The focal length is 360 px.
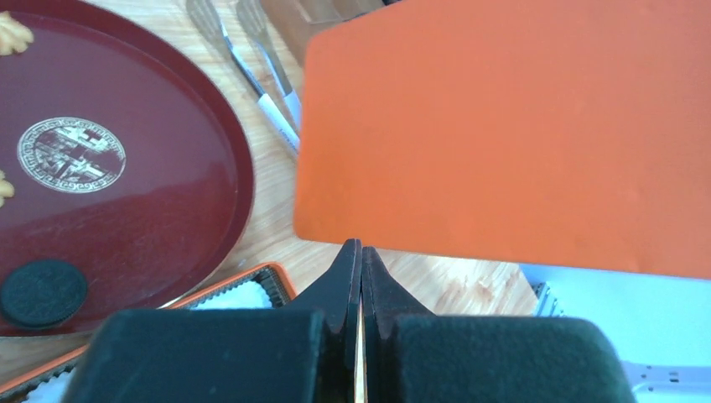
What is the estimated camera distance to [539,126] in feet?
0.641

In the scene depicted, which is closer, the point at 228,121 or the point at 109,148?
the point at 109,148

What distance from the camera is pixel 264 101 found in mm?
449

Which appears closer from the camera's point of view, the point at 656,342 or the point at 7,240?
the point at 7,240

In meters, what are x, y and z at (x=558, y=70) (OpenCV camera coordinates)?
(0.102, -0.070, 0.186)

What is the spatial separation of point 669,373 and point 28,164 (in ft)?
2.292

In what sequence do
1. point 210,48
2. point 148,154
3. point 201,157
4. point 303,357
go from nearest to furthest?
1. point 303,357
2. point 148,154
3. point 201,157
4. point 210,48

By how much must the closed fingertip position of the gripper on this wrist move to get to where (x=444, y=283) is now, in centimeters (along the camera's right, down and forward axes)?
(13.0, 10.3, 41.5)

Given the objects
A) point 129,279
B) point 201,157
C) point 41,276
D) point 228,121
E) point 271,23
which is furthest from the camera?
point 271,23

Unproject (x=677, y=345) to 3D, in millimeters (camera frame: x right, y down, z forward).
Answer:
(614, 273, 697)

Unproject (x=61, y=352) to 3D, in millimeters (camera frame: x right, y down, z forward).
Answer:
(-212, 104, 252)

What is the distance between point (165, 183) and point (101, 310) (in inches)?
4.81

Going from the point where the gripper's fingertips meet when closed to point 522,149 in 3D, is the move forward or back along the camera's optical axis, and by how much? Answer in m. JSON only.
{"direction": "forward", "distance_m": 0.052}

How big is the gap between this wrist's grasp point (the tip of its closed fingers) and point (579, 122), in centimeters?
13.2

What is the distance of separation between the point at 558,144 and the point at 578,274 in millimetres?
702

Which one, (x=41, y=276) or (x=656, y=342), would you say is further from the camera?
(x=656, y=342)

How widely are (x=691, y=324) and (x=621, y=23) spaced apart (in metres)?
0.772

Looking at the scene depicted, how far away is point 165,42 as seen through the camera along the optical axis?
0.372 m

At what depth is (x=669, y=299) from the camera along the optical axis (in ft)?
2.234

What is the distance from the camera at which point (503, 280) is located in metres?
0.683

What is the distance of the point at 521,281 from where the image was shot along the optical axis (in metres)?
0.727

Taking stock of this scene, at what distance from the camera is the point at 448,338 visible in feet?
0.106

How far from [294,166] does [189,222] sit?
0.158 m

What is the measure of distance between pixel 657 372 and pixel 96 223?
0.634 metres

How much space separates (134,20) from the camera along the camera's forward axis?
388mm

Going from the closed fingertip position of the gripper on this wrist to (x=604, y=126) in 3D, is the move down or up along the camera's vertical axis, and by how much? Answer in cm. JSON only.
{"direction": "up", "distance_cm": 5.7}

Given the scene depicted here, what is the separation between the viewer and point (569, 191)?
188mm
